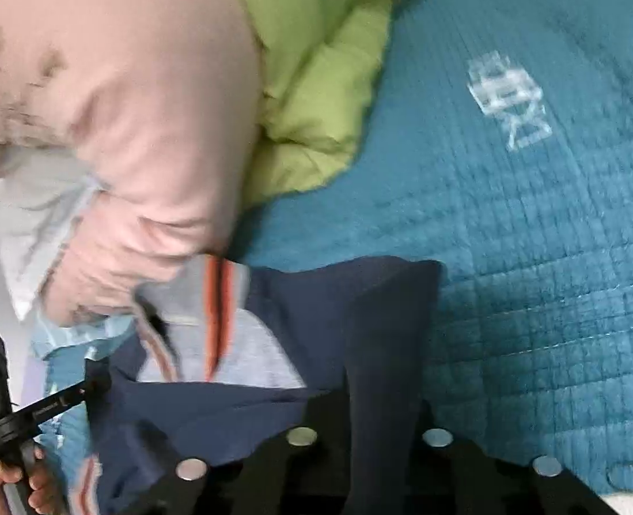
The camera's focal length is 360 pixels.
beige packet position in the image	Not in view.
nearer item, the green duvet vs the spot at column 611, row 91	The spot at column 611, row 91.
